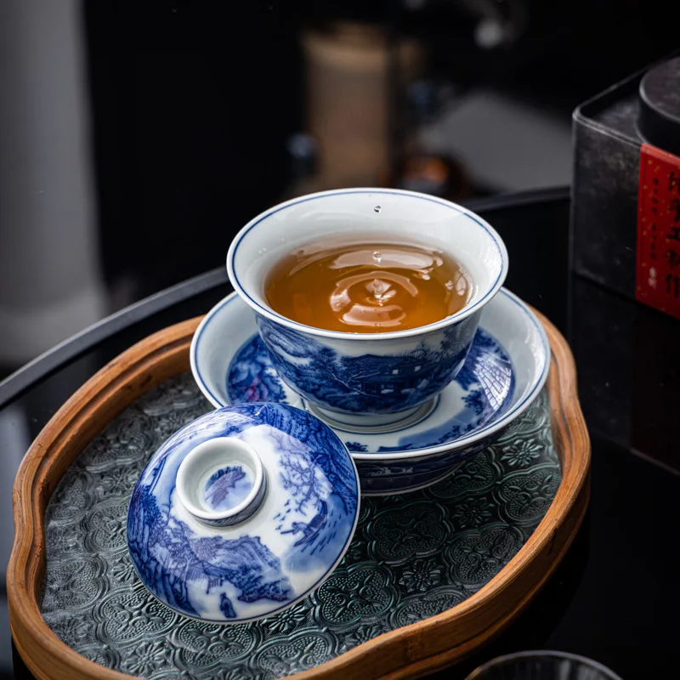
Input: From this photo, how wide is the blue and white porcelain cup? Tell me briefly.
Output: Looks like 0.092 m.
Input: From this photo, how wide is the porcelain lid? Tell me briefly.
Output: Approximately 0.079 m.
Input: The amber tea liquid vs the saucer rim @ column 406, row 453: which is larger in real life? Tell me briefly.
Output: The saucer rim, at its longest.
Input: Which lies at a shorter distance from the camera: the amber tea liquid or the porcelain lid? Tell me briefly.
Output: The porcelain lid.
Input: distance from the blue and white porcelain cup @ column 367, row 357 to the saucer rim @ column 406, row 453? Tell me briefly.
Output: About 0.036 m apart.
